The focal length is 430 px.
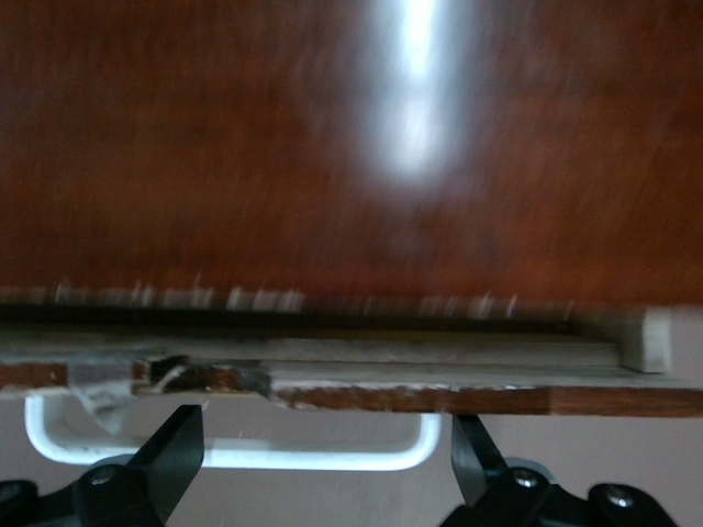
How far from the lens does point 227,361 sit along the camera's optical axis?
12.1 centimetres

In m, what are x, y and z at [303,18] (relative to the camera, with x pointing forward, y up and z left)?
(0.120, 0.071, 0.015)

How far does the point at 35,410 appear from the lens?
0.721 feet

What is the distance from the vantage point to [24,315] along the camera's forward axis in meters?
0.137

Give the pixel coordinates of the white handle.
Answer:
[237, 448]

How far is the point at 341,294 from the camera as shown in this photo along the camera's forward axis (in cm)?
11.6

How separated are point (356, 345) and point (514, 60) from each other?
0.319 ft

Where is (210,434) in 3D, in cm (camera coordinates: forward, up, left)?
(32.1, -12.6, 11.0)

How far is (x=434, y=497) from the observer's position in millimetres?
320

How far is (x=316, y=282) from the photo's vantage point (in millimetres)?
116

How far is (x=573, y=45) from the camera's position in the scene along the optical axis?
4.77 inches

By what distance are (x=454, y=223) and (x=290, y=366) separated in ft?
0.202

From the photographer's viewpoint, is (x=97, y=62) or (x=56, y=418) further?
(x=56, y=418)

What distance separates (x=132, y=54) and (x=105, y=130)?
23 millimetres

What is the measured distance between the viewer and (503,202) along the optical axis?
11.8 cm

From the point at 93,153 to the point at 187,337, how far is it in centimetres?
6.0

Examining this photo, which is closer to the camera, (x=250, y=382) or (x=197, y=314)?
(x=250, y=382)

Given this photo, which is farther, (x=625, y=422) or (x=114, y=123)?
(x=625, y=422)
